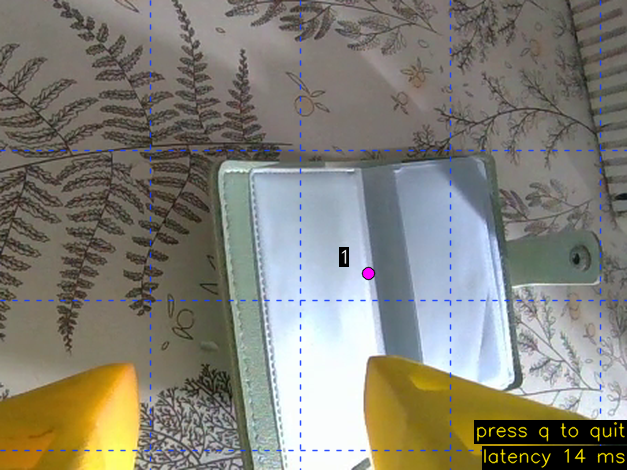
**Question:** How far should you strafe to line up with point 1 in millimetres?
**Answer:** Right by 41 mm.

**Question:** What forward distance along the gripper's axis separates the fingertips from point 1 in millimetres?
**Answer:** 84 mm.

